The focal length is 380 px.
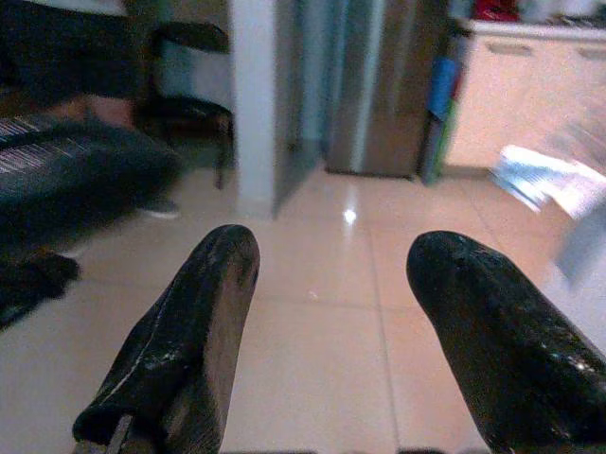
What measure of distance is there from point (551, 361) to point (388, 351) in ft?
3.069

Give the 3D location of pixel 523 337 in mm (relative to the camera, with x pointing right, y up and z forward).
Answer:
(35, -18, 62)

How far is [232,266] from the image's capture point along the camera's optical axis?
8.1 cm

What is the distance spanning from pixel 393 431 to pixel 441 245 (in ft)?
2.753

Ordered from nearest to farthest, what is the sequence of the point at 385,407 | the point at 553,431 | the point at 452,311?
the point at 553,431
the point at 452,311
the point at 385,407

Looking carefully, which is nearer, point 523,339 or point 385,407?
point 523,339

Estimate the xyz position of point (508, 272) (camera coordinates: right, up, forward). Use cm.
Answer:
(3.9, -0.9, 7.2)

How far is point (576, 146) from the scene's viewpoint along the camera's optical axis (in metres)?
0.420

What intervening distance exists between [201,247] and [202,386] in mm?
32

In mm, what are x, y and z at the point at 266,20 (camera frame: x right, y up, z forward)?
(-105, 591, 1115)

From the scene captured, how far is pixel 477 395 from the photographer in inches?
2.86

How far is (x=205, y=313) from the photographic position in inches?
2.58

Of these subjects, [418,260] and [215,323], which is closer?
[215,323]

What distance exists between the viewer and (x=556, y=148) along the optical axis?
0.438m

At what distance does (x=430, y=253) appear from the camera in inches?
3.44

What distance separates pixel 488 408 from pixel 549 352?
17 mm

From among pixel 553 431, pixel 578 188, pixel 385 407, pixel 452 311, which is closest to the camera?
pixel 553 431

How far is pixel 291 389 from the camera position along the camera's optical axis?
33.56 inches

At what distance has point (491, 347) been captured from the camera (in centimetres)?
6.7

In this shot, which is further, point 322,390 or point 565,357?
point 322,390

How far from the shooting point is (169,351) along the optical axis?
59mm

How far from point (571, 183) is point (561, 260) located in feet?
0.365

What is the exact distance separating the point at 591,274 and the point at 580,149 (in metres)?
0.137
